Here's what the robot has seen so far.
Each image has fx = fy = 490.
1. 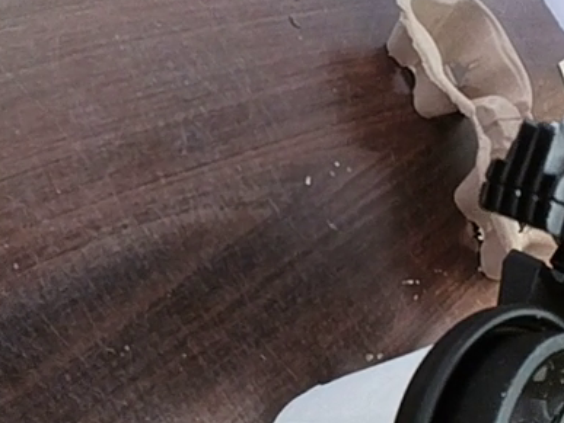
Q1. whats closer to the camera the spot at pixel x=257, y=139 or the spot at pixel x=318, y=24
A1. The spot at pixel x=257, y=139.

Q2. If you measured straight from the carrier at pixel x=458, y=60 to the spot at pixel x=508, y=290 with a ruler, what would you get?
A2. Around 20.8 cm.

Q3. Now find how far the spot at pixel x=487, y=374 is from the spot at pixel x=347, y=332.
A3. Around 12.6 cm.

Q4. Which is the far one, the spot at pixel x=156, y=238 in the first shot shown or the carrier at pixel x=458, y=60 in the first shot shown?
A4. The carrier at pixel x=458, y=60 in the first shot shown.

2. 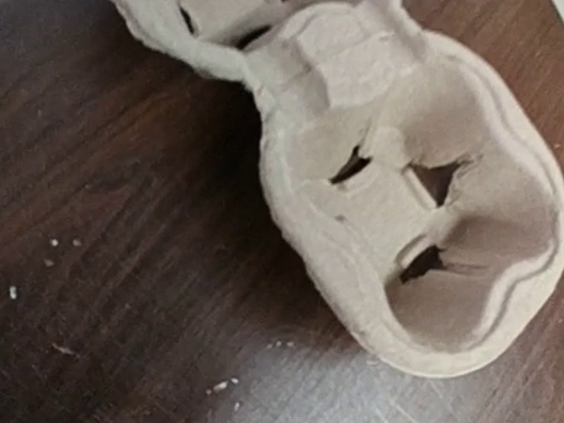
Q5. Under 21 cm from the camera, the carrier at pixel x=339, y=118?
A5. Yes.

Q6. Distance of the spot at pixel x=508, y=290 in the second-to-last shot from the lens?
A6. Around 17.3 cm.

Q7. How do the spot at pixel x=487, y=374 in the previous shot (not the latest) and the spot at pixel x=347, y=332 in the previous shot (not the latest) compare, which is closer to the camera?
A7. The spot at pixel x=487, y=374 in the previous shot (not the latest).

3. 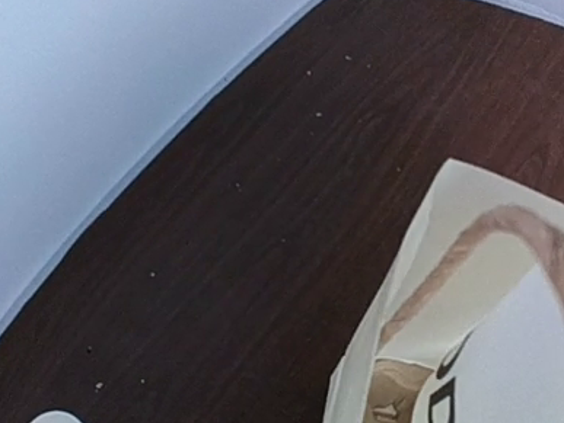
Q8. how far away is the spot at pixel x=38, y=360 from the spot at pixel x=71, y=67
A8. Around 34.7 cm.

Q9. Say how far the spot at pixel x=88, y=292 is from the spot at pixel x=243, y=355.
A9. Around 22.0 cm.

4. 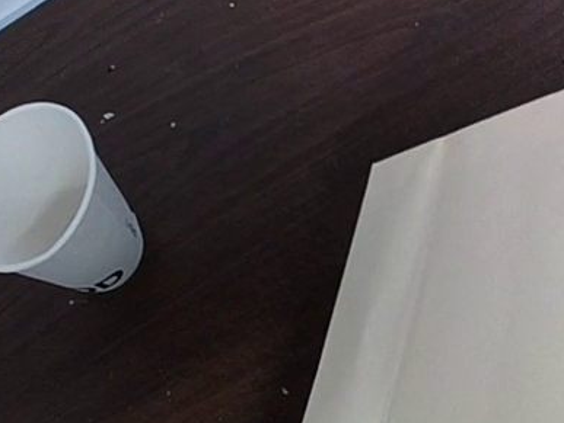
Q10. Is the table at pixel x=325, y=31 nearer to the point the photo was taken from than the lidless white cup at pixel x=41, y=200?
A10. No.

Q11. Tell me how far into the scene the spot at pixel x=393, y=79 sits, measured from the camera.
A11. Around 35.1 cm.

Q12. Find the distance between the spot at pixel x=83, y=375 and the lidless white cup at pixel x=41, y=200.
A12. Around 11.4 cm.

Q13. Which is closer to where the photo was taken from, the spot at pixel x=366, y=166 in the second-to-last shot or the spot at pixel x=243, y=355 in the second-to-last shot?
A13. The spot at pixel x=243, y=355 in the second-to-last shot.

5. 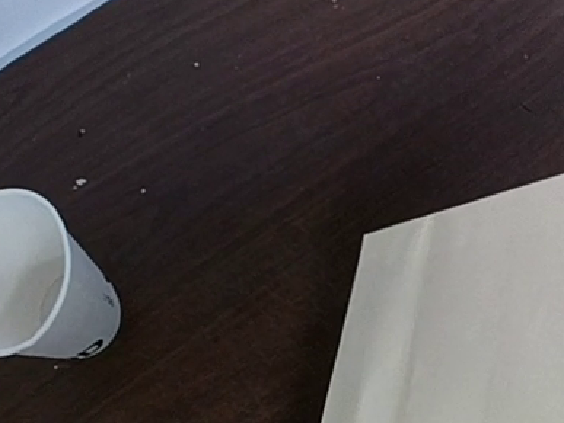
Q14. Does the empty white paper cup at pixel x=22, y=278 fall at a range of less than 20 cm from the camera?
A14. No.

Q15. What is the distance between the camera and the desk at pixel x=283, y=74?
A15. Around 39.6 cm.

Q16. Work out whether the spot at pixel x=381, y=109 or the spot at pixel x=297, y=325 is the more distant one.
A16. The spot at pixel x=381, y=109.

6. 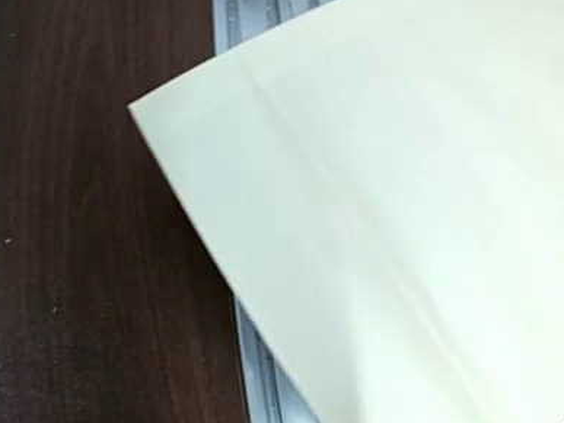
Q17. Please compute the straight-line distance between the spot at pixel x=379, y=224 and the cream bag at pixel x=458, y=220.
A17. Around 3.2 cm.

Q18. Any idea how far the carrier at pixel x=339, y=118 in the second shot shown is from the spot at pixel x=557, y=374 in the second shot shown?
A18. Around 15.7 cm.

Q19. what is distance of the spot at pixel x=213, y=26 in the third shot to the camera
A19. Around 66.6 cm.

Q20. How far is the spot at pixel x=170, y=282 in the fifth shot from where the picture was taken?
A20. Around 33.0 cm.

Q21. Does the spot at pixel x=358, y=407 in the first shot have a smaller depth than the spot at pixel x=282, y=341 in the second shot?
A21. Yes.

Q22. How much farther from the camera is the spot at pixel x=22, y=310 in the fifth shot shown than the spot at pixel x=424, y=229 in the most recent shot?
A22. 11.2 cm.

